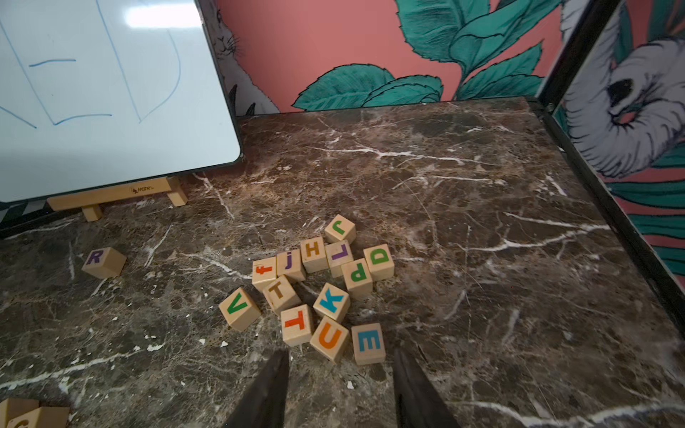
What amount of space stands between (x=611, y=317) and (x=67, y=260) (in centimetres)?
72.3

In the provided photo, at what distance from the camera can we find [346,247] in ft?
0.97

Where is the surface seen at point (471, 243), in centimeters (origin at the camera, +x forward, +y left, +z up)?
(31.4, -17.2, -2.9)

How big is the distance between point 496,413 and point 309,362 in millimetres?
180

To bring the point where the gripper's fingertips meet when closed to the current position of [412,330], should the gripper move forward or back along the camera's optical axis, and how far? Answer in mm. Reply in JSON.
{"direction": "forward", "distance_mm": 168}

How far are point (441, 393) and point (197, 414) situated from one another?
0.24 metres

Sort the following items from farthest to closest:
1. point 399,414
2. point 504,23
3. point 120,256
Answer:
point 504,23
point 120,256
point 399,414

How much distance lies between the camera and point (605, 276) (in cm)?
27.1

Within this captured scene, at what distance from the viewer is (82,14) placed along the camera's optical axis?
0.29 m

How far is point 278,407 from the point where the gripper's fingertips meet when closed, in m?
0.03

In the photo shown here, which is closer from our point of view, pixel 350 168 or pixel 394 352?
pixel 394 352

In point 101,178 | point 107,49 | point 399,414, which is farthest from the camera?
point 101,178

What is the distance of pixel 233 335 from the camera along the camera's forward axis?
0.926 ft

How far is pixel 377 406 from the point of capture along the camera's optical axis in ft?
0.75

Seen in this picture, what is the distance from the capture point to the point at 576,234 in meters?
0.30

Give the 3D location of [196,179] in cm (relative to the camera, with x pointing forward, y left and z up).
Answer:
(44.8, 26.8, 7.0)

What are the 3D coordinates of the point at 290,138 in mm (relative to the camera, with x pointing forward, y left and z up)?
(487, 99, 154)

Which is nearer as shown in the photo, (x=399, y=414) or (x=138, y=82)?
(x=399, y=414)

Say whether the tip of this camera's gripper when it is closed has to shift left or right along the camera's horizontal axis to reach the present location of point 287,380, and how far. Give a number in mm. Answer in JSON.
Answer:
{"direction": "left", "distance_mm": 20}

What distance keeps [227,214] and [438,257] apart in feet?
1.06

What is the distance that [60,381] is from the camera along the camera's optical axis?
0.28 meters

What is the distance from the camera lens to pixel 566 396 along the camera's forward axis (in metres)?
0.22

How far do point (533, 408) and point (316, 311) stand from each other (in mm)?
222

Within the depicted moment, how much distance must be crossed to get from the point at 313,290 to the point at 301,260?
0.04 meters

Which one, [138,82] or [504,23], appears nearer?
[138,82]

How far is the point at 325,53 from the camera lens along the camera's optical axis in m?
0.49

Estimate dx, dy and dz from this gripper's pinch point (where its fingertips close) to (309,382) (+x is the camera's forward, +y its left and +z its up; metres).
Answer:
(0.151, 0.031, -0.105)
